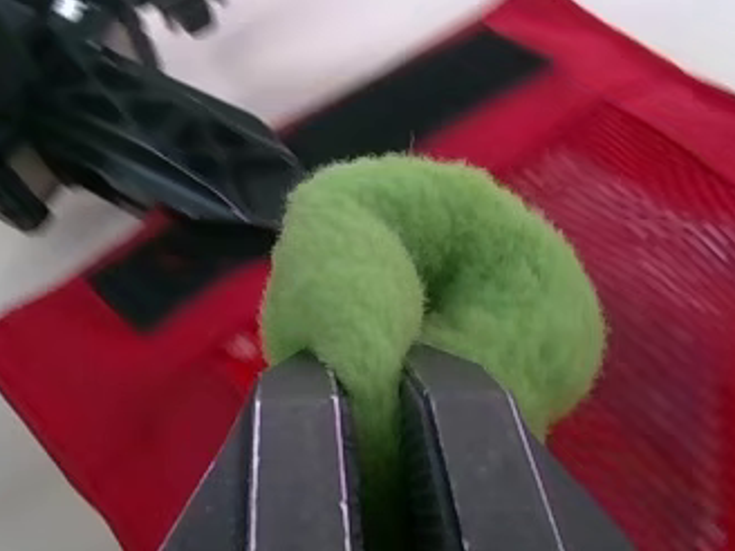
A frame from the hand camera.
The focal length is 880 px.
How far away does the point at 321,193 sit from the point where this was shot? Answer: 105mm
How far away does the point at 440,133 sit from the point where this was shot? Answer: 220mm
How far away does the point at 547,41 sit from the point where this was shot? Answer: 240mm
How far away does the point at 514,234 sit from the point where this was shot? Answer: 111mm
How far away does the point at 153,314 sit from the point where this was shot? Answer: 184mm
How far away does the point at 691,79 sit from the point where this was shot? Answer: 231mm
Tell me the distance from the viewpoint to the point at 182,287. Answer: 187mm
